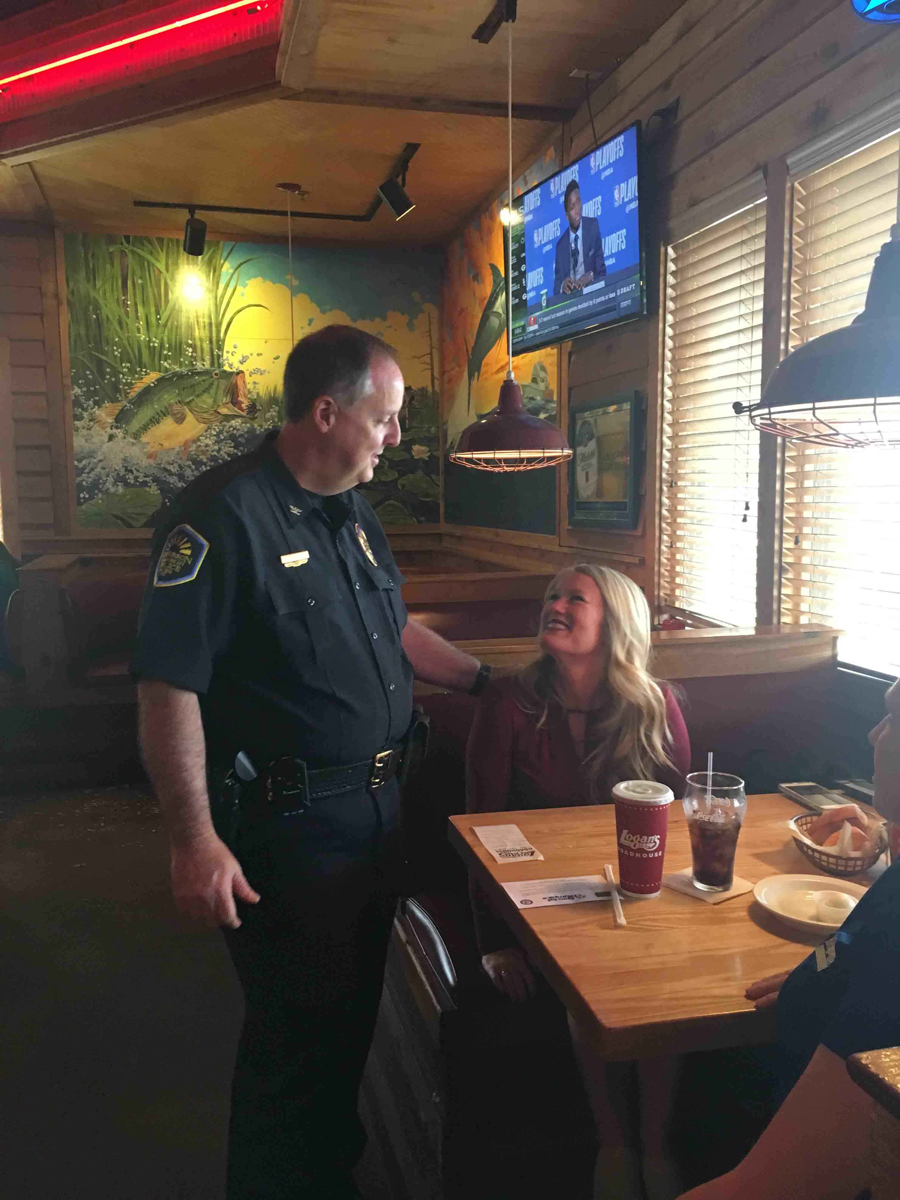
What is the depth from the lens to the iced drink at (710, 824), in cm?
158.8
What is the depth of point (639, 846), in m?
1.516
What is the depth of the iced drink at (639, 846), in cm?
156.4
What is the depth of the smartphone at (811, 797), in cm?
198.2
